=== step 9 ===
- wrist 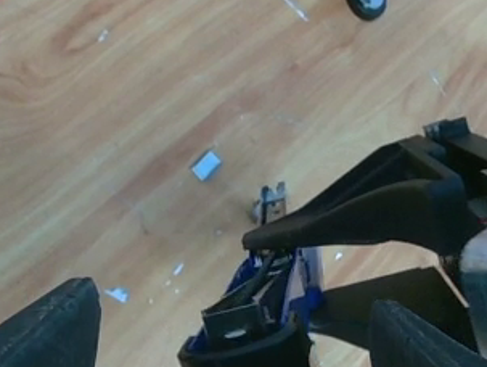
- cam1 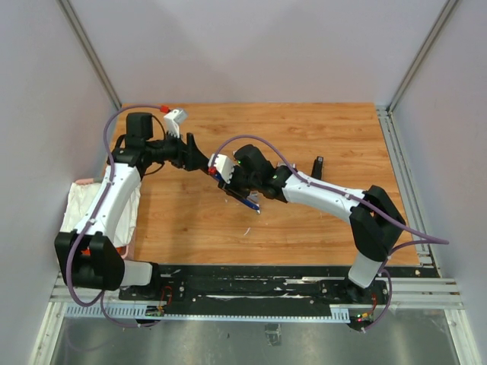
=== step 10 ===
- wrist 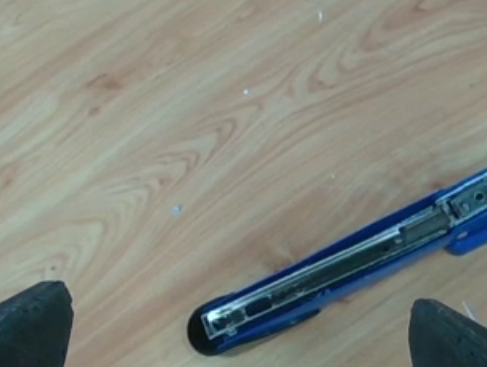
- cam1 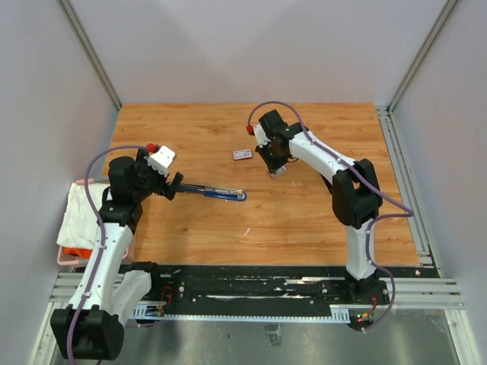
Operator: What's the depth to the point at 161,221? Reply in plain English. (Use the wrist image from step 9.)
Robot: Maybe 388 mm.
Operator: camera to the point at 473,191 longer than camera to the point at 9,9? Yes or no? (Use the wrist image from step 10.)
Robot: no
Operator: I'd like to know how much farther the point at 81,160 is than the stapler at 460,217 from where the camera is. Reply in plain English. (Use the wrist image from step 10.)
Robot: Around 103 mm, I think.
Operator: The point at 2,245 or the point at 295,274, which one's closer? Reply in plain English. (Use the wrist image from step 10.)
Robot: The point at 295,274 is closer.
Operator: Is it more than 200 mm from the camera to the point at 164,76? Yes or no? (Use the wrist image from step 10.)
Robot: yes
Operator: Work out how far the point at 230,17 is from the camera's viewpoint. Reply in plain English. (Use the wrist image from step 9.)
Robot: The depth is 449 mm.
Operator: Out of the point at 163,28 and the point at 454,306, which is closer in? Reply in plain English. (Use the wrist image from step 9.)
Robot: The closer one is the point at 454,306.
